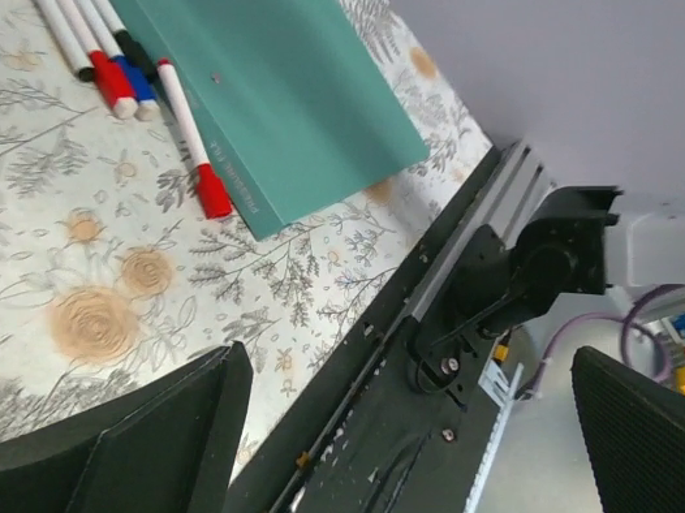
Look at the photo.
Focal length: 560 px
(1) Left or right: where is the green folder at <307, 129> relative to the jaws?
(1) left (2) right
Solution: (1)
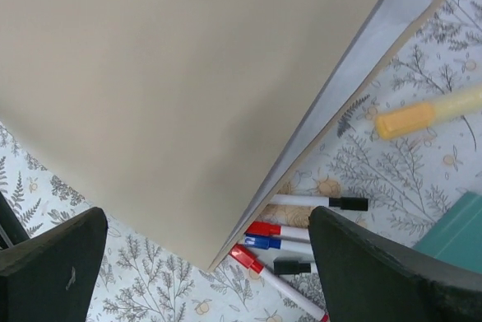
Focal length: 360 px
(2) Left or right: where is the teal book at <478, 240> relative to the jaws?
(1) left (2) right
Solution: (2)
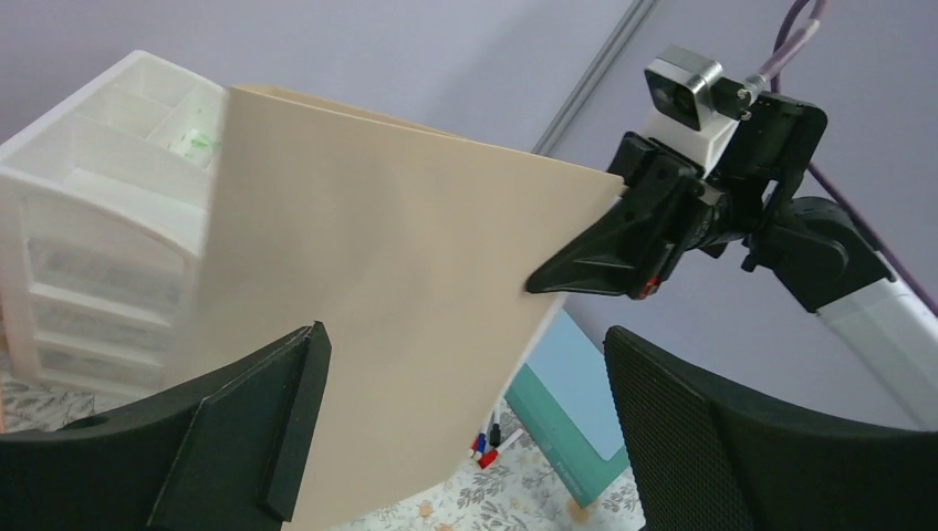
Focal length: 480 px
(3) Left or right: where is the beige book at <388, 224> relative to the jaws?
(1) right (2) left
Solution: (2)
